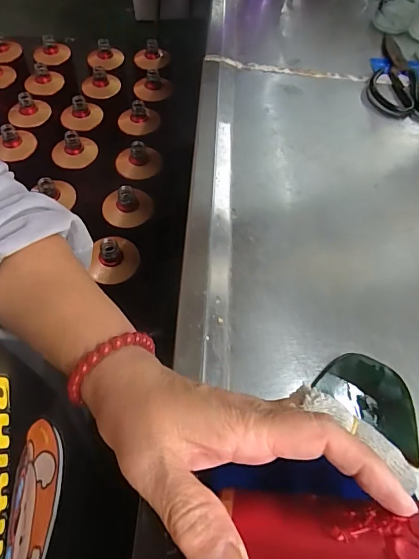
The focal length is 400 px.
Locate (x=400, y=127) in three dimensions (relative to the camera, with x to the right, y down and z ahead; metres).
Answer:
(0.290, -0.237, 0.619)

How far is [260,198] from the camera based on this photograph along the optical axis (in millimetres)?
787

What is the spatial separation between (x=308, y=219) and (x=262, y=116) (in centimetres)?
23.6

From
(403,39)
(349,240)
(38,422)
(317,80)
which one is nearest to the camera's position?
(38,422)

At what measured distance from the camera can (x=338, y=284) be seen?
0.83 meters

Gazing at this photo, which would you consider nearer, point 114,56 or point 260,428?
point 260,428

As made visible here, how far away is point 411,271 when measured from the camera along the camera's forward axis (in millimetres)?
755

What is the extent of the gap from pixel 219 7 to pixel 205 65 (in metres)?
0.17

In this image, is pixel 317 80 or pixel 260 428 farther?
pixel 317 80

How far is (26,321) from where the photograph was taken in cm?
25.2

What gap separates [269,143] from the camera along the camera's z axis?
2.256 feet

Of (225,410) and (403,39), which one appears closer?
(225,410)

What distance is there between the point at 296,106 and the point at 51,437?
0.56 metres

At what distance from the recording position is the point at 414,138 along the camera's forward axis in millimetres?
628

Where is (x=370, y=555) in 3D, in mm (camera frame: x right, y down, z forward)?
(65, 111, 192)

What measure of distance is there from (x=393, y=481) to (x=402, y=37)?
2.329ft

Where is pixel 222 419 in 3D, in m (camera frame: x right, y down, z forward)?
(0.005, 0.063, 0.200)

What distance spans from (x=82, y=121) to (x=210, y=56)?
0.993 feet

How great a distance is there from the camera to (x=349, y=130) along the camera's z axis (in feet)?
2.11

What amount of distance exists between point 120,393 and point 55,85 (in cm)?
75.8

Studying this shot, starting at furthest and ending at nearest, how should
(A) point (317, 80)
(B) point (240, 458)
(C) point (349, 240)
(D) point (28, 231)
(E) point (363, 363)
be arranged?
(C) point (349, 240) → (A) point (317, 80) → (E) point (363, 363) → (D) point (28, 231) → (B) point (240, 458)

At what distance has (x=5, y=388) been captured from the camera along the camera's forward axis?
0.23m

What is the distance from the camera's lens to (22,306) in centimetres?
25.0
